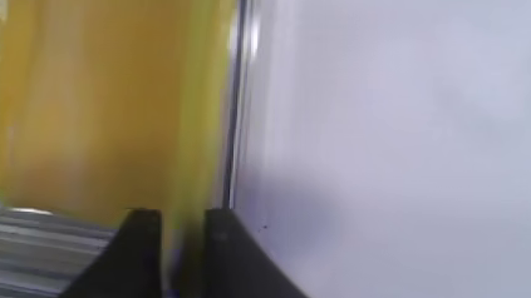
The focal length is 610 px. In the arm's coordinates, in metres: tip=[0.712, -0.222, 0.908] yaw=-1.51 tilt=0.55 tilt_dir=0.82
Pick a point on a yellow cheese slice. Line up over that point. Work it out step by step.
Yellow cheese slice: pixel (103, 49)
Spot straight below the gripper: (188, 251)
Gap right in the image ~ -0.032 m
Gap up in the image ~ 0.046 m
Image right, in the arm's axes = (cos(yaw), sin(yaw)) = (cos(-1.51), sin(-1.51)) = (0.061, -0.998)
Image up, in the arm's axes = (-sin(yaw), cos(yaw)) = (0.998, 0.061)
Move = gap right * image right + gap up * image up = -0.032 * (0.061, -0.998) + 0.046 * (0.998, 0.061) = (0.044, 0.035) m
Target = tip + move = (0.712, -0.222) + (0.044, 0.035) = (0.756, -0.187) m
Length of the move = sqrt(0.044**2 + 0.035**2) = 0.056 m
Lined up already (within 0.02 m)? 0.056 >= 0.02, so no
